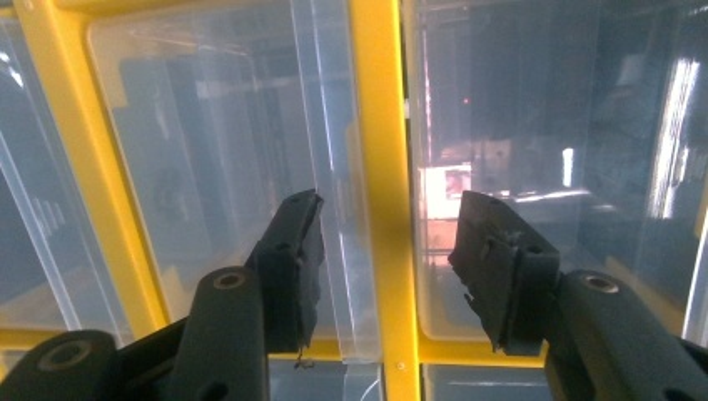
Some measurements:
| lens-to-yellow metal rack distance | 103 mm |
